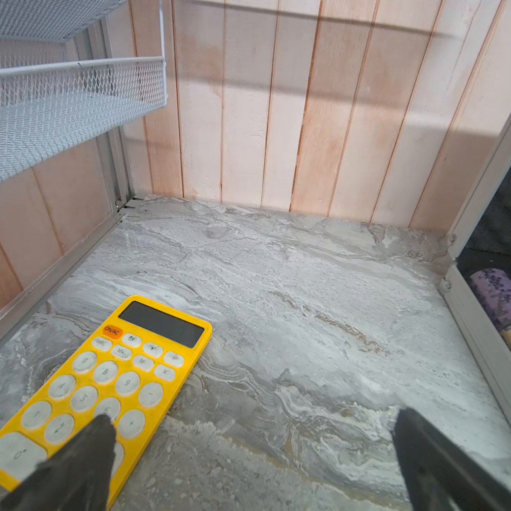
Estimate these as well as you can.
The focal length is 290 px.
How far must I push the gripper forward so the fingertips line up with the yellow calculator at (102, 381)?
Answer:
approx. 8.1 centimeters
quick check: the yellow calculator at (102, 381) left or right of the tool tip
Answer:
left
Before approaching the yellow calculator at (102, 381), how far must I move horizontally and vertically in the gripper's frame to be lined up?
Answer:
10.7 centimeters to the left / 7.3 centimeters down
